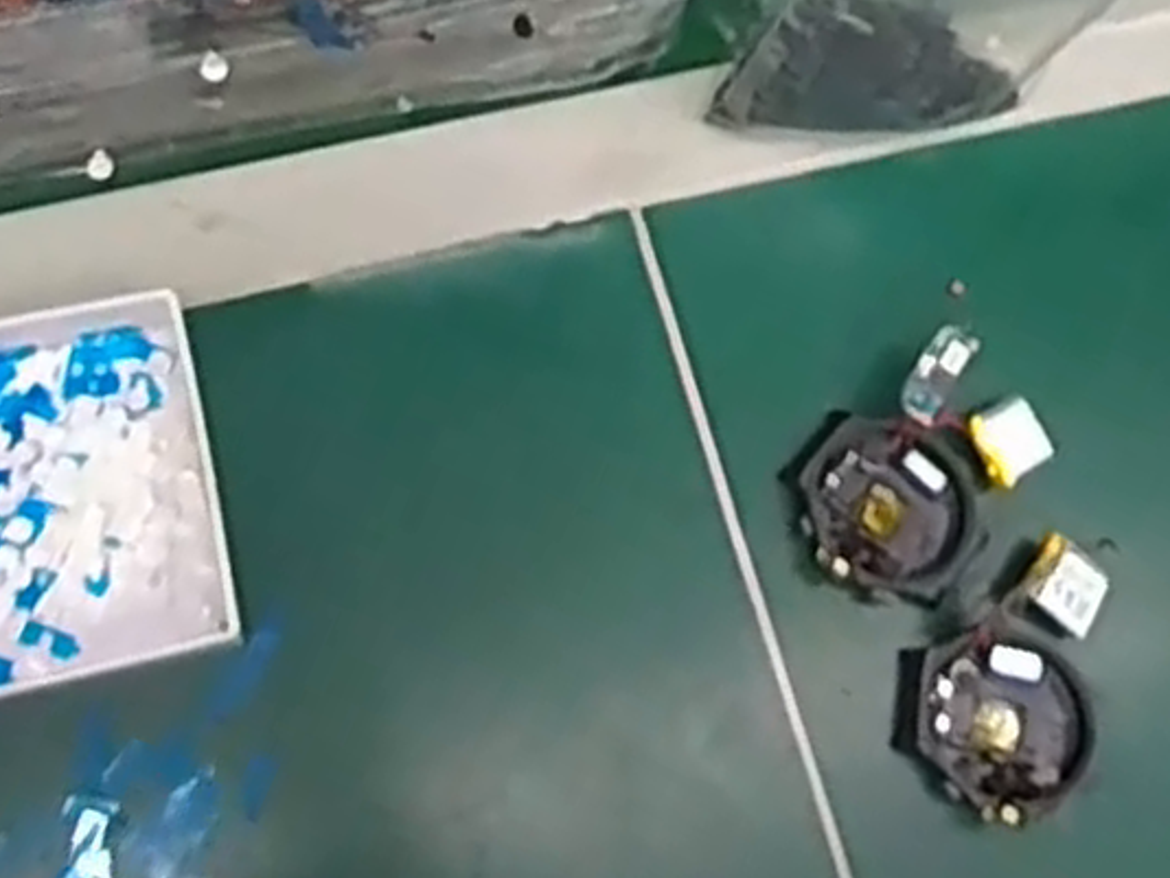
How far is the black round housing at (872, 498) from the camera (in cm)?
44.0
